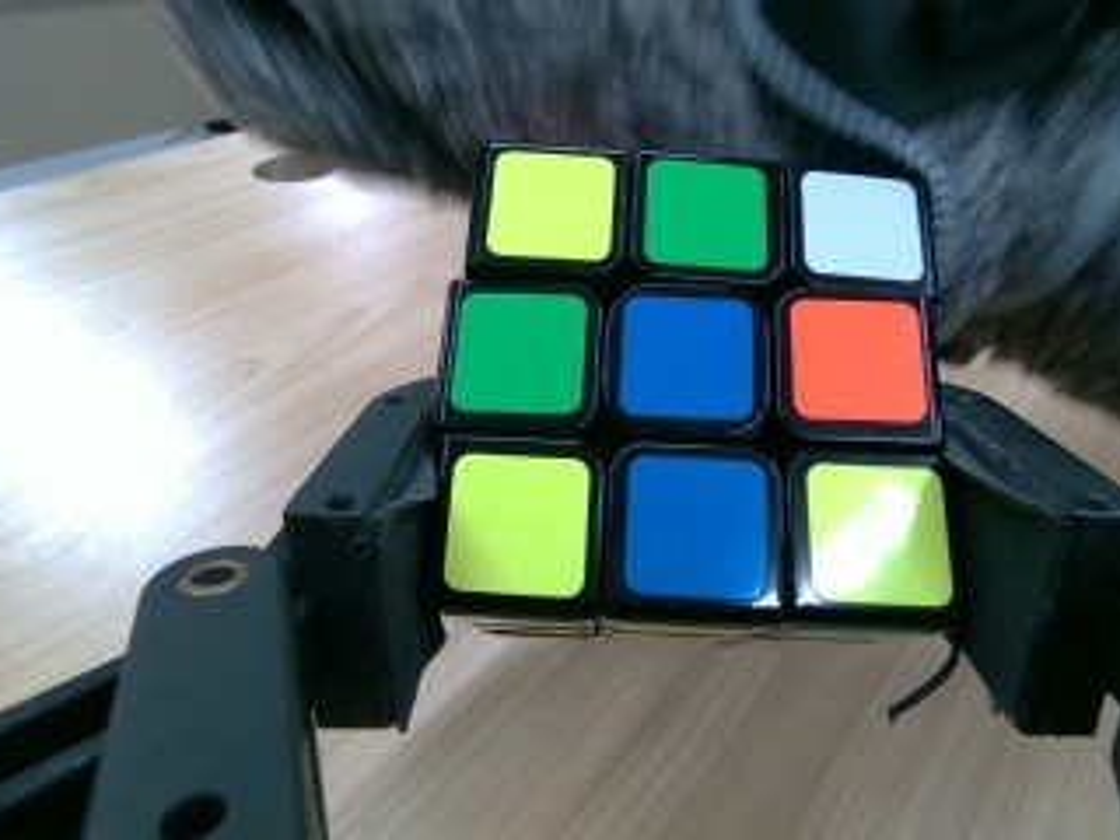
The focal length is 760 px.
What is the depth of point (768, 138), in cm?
9.7
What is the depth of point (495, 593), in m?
0.08
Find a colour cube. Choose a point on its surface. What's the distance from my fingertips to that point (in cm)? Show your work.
Where the fingertips would meet: at (665, 433), depth ~ 11.2 cm
Colour cube: at (687, 425), depth ~ 8.6 cm
Forward = object depth - fingertip depth = 8.6 - 11.2 = -2.6 cm
Right of the fingertips ~ 0.0 cm
Down from the fingertips ~ -0.1 cm
Total distance = sqrt(forward**2 + right**2 + down**2) = sqrt((-2.6)**2 + 0.0**2 + (-0.1)**2) = 2.6 cm
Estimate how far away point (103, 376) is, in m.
0.27
